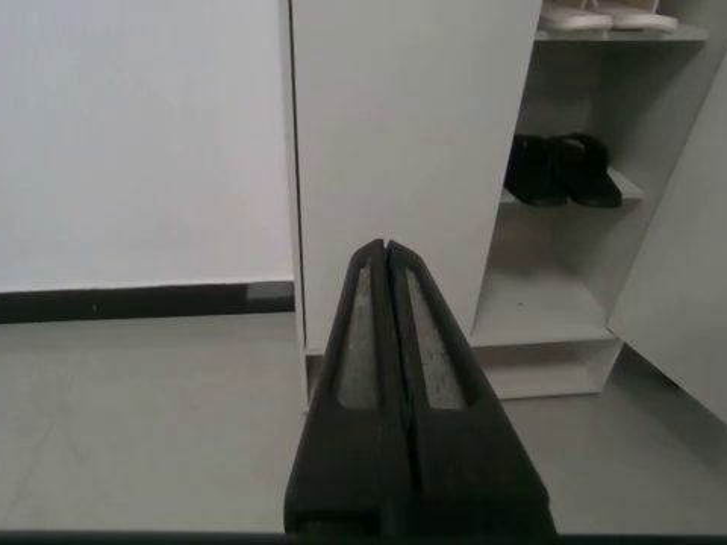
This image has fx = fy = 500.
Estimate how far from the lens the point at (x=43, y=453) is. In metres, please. 0.698 metres.
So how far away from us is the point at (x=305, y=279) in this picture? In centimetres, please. 59.2 centimetres.
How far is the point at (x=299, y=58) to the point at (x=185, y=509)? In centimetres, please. 58.0 centimetres.
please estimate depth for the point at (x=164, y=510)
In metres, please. 0.648 metres.
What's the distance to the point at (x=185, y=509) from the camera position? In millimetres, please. 651 millimetres.
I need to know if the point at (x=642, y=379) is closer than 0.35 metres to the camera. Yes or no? No.
